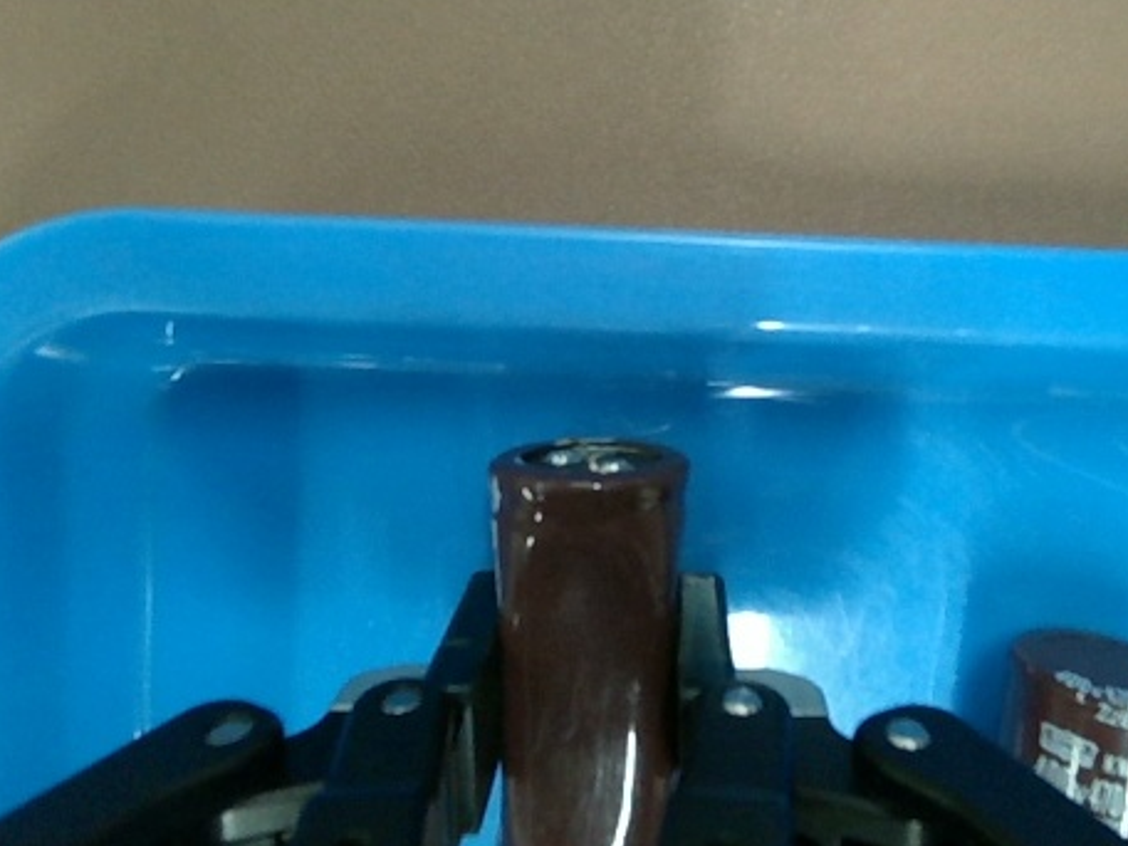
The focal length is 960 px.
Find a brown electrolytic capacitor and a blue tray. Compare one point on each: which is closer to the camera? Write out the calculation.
Brown electrolytic capacitor: at (587, 510), depth ~ 13.1 cm
Blue tray: at (181, 448), depth ~ 15.5 cm
Compare the depths: 13.1 < 15.5
Closer to the camera: brown electrolytic capacitor
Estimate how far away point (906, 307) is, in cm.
12.7
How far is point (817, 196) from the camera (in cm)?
15.9
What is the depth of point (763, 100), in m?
0.158
